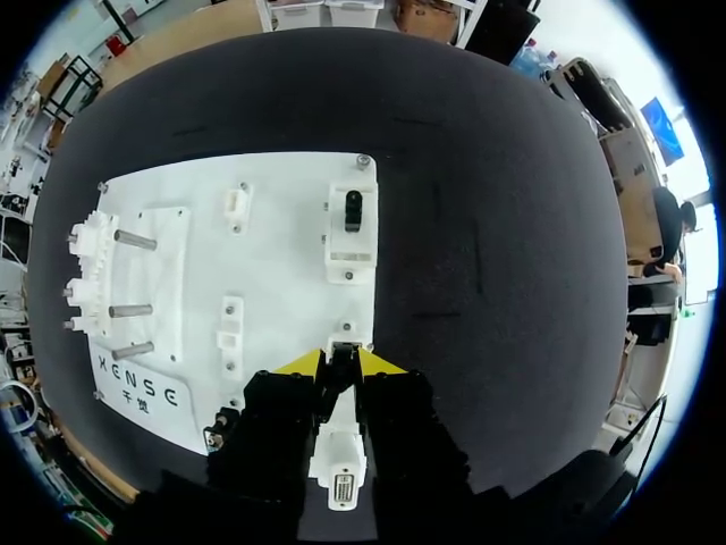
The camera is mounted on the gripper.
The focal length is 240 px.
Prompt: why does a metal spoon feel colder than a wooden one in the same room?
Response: metal conducts heat away from your hand faster than wood does.

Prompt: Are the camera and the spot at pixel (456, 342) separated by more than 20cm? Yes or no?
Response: No.

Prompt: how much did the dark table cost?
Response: can't tell the price of the table from a photo.

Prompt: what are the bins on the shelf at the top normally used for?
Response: they're normally used for storing and organizing things.

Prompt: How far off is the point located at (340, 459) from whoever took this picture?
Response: Around 9.0cm.

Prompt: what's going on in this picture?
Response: a black gripper with yellow parts is over a white board with fixtures and metal pegs, on a dark table in a cluttered workspace.

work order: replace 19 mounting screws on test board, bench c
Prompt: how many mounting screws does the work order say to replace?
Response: 19 screws

